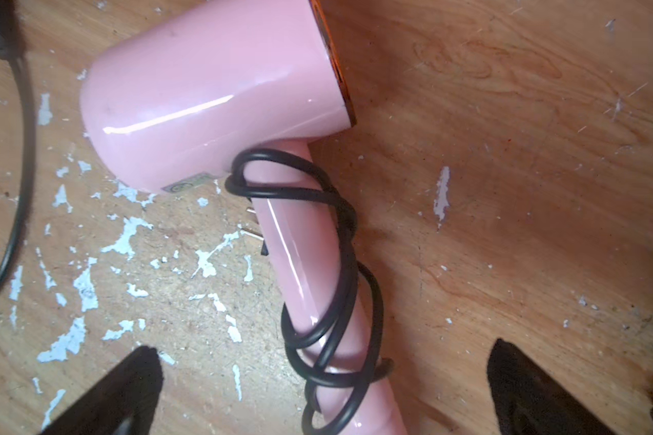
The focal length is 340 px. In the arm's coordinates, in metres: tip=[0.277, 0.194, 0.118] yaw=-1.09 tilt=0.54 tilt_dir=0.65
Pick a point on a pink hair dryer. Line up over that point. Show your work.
Pink hair dryer: pixel (217, 81)
Where the gripper would land: (340, 302)
Gap right in the picture ≈ -0.049 m
Gap up in the picture ≈ 0.085 m
Picture right, in the arm's axes = (cos(yaw), sin(yaw)) = (cos(-1.09), sin(-1.09)) = (0.462, -0.887)
Picture up, in the arm's axes = (-sin(yaw), cos(yaw)) = (0.887, 0.462)
Move = gap right × picture right + gap up × picture up = -0.049 × (0.462, -0.887) + 0.085 × (0.887, 0.462) = (0.053, 0.083) m
Goal = tip + move = (0.277, 0.194) + (0.053, 0.083) = (0.330, 0.277) m
Distance to move = √(0.053² + 0.083²) = 0.098 m
Lined up already (within 0.02 m)? 0.098 ≥ 0.02, so no
